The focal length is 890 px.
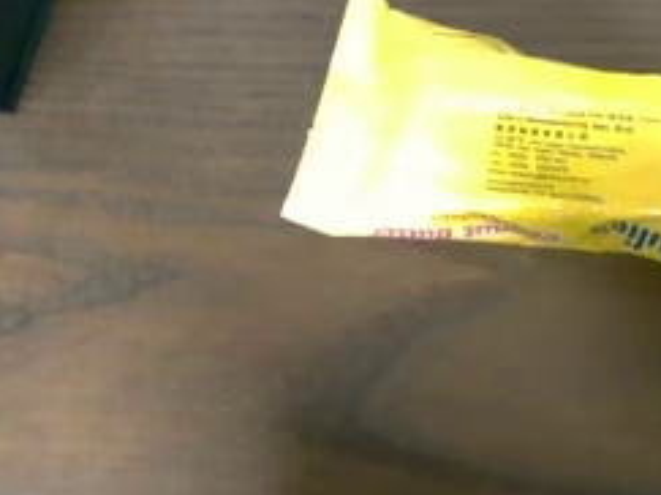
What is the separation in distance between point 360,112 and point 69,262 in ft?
0.264

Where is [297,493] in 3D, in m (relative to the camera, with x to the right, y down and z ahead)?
(-0.007, 0.055, 0.195)

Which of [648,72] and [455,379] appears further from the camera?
[648,72]

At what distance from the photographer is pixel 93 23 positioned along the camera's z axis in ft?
0.819

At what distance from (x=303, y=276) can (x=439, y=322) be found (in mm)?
35

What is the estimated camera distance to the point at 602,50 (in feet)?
0.794

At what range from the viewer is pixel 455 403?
0.202 metres

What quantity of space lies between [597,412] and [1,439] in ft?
0.453

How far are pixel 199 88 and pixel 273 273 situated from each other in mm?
57

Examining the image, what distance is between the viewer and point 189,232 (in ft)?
0.730

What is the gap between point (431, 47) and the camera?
0.219 meters

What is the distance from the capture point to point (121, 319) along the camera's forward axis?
21.3cm

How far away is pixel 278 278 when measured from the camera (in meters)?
0.216

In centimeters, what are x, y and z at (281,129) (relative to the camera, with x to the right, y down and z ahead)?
(-1.3, -3.0, 23.4)

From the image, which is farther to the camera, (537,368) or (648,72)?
(648,72)

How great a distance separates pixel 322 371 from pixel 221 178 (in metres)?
0.058

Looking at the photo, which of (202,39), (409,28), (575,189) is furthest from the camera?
(202,39)

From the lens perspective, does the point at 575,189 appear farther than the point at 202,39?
No

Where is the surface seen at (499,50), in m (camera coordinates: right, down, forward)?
(0.040, -0.047, 0.216)

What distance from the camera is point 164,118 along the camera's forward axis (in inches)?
9.31

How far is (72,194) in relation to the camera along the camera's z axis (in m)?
0.228

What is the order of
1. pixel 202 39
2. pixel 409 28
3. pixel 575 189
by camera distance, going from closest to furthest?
1. pixel 575 189
2. pixel 409 28
3. pixel 202 39
